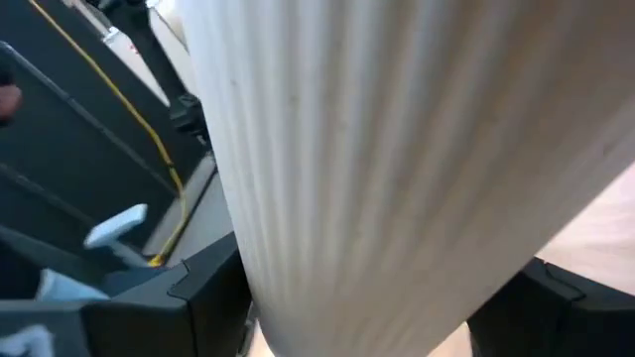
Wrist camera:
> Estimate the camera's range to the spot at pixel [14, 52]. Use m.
1.794 m
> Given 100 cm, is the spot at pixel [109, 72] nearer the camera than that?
No
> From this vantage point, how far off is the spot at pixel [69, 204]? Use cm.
193.2 cm
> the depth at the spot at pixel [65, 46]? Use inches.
79.3 in
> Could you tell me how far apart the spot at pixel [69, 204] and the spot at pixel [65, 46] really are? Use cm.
101.1 cm
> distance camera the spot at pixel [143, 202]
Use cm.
233.8 cm
